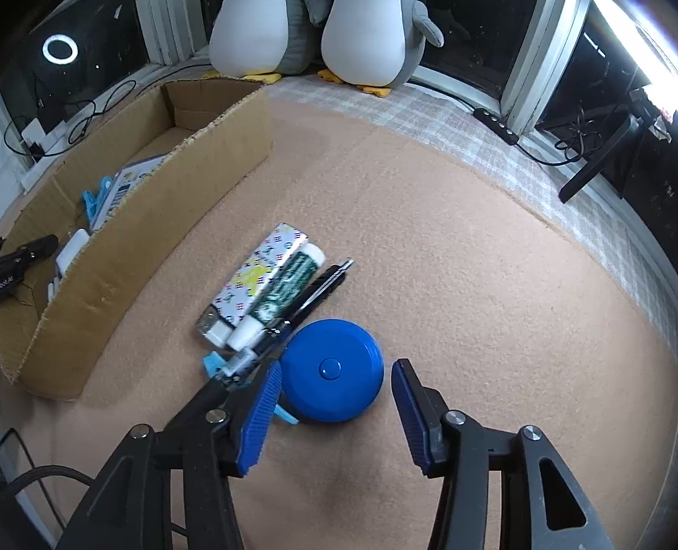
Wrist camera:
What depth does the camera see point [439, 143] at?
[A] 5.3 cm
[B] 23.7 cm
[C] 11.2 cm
[B] 23.7 cm

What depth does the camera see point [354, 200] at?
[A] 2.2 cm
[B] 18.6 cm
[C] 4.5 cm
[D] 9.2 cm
[B] 18.6 cm

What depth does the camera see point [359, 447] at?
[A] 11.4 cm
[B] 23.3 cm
[A] 11.4 cm

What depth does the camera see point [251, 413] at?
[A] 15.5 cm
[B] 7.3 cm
[B] 7.3 cm

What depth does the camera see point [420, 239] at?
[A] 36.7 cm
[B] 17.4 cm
[B] 17.4 cm

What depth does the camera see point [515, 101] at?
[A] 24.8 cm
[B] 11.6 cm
[A] 24.8 cm

